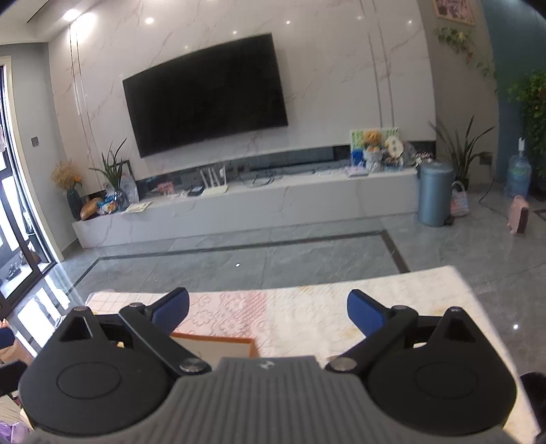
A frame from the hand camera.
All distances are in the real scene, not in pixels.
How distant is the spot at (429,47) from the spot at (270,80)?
That's roughly 1.23 m.
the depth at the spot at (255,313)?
Roughly 0.57 m from the viewpoint.
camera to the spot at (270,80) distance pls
Estimated at 1.40 m.
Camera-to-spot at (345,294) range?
Maybe 0.57 m.
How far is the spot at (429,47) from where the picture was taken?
1.21 m from the camera.
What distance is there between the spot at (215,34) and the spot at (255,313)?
It's about 1.74 m.
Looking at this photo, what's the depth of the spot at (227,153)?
It's roughly 1.76 m from the lens.
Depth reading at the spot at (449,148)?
Depth: 1.50 m.
